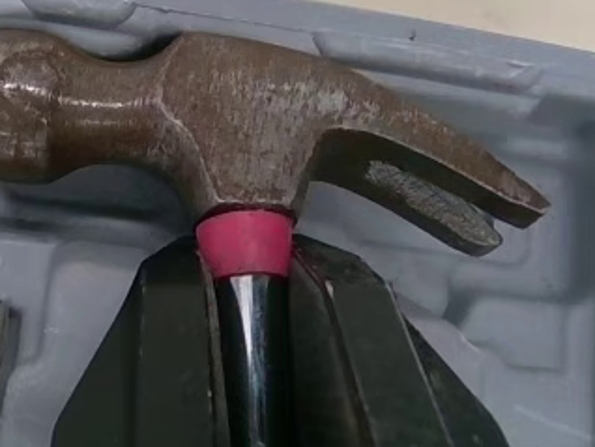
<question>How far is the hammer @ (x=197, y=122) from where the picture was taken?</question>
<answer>9.1 centimetres.</answer>
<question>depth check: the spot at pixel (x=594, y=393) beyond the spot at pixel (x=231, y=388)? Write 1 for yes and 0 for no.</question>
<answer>1</answer>
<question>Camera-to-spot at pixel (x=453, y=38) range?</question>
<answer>11.7 centimetres.</answer>
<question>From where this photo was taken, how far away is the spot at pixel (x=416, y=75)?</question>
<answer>11.6 centimetres.</answer>
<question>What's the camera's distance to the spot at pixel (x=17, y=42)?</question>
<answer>9.4 centimetres.</answer>
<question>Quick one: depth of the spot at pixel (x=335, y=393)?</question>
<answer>6.9 centimetres.</answer>
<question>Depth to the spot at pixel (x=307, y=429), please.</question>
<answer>7.7 centimetres.</answer>
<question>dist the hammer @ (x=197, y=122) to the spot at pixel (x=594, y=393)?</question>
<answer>7.9 centimetres.</answer>
